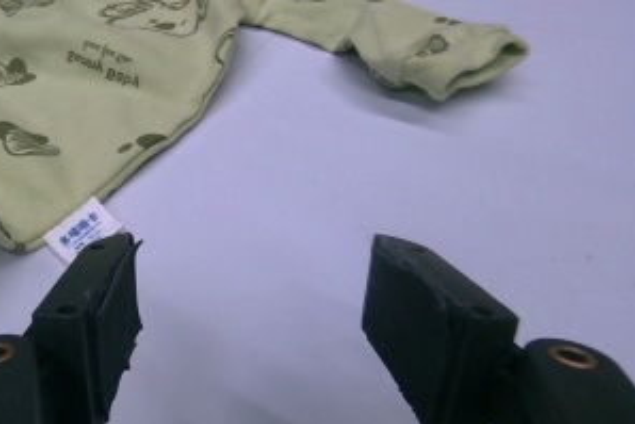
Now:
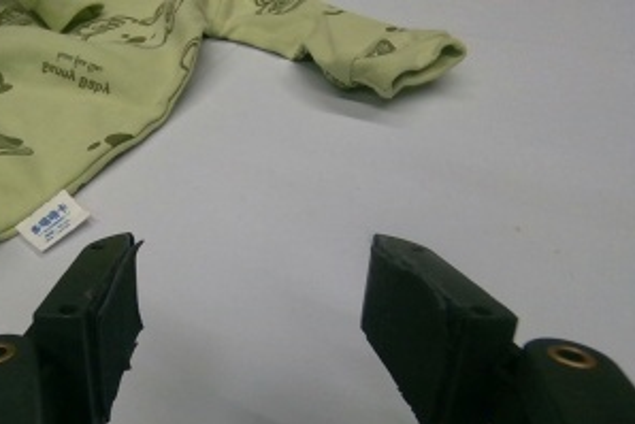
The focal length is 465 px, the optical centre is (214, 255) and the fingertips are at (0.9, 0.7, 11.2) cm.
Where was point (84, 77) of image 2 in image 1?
[112, 69]
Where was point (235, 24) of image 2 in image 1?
[271, 11]
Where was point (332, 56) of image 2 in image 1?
[381, 53]
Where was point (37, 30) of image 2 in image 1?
[60, 13]
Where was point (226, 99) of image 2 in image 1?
[264, 96]
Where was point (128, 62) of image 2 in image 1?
[159, 53]
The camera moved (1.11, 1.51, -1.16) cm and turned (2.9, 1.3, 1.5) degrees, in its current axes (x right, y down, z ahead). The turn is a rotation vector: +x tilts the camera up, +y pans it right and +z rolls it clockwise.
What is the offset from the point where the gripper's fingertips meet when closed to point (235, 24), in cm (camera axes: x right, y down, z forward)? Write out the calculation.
Match in image 1: (271, 11)
Lens distortion: small
With the camera's turn undone = (271, 11) rotated by (-2.9, -1.3, -1.5) degrees = (253, 40)
Parallax in x = 253 - 235 = 18 px
Pixels from centre = 253 - 214 = 39 px
Depth = (focal length × move right - pixels from centre × move ahead) / parallax = (465 × 1.11 - 39 × (-1.16)) / 18 = (516.15 - (-45.24)) / 18 = 561.39 / 18 = 31.2 cm
Right of the camera = (x - centre x) × depth / focal length = (235 - 214) × 31.2 / 465 = 1.4 cm
Down from the camera = (y - centre y) × depth / focal length = (24 - 255) × 31.2 / 465 = -15.5 cm
From the fingertips = (right, down, depth) - fingertips = (1.4, -15.5, 31.2) - (0.9, 0.7, 11.2) = (0.5, -16.2, 20.0) cm
Is that point where the fingertips would close? no
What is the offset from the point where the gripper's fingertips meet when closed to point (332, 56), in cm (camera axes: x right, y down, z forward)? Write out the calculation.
Match in image 1: (381, 53)
Lens distortion: small
With the camera's turn undone = (381, 53) rotated by (-2.9, -1.3, -1.5) degrees = (361, 78)
Parallax in x = 361 - 332 = 29 px
Pixels from centre = 361 - 214 = 147 px
Depth = (focal length × move right - pixels from centre × move ahead) / parallax = (465 × 1.11 - 147 × (-1.16)) / 29 = (516.15 - (-170.52)) / 29 = 686.67 / 29 = 23.7 cm
Right of the camera = (x - centre x) × depth / focal length = (332 - 214) × 23.7 / 465 = 6.0 cm
Down from the camera = (y - centre y) × depth / focal length = (56 - 255) × 23.7 / 465 = -10.1 cm
From the fingertips = (right, down, depth) - fingertips = (6.0, -10.1, 23.7) - (0.9, 0.7, 11.2) = (5.1, -10.8, 12.5) cm
Is that point where the fingertips would close? no
